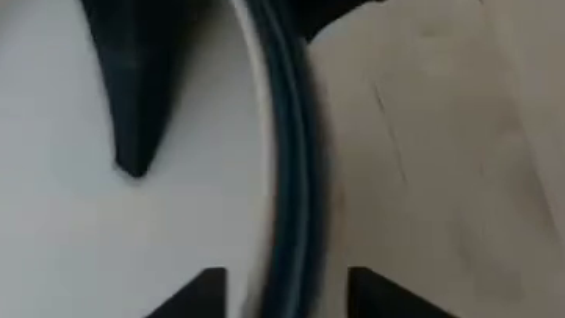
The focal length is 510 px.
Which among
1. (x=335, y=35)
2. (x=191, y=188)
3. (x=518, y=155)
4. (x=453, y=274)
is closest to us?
(x=191, y=188)

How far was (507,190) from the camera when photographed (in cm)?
24.6

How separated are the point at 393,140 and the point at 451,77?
0.165 feet

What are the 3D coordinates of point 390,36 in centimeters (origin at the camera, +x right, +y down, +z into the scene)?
(6.0, -6.8, 29.8)

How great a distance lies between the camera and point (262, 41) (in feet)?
0.403

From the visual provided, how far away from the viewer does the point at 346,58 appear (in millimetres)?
293

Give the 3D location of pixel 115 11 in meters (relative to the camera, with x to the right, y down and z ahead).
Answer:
(-0.042, -0.036, 0.126)

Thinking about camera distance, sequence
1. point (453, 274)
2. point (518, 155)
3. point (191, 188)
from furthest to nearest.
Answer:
1. point (518, 155)
2. point (453, 274)
3. point (191, 188)

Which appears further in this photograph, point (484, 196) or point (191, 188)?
point (484, 196)

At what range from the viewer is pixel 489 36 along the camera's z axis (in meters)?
0.293

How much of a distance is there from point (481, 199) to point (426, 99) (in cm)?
6.2

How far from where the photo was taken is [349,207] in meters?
0.248

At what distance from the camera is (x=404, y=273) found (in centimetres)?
22.9

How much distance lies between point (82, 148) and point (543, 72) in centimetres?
23.8

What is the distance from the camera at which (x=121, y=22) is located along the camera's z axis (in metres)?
0.127

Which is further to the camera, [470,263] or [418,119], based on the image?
[418,119]

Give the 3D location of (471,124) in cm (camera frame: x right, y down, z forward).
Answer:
(9.5, -1.7, 26.5)

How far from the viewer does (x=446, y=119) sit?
10.55 inches

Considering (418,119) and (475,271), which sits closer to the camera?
(475,271)

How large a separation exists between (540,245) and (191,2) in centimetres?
18.8

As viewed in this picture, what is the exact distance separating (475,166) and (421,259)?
5.6cm

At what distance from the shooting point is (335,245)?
239 mm

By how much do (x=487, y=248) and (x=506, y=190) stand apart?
0.032 m
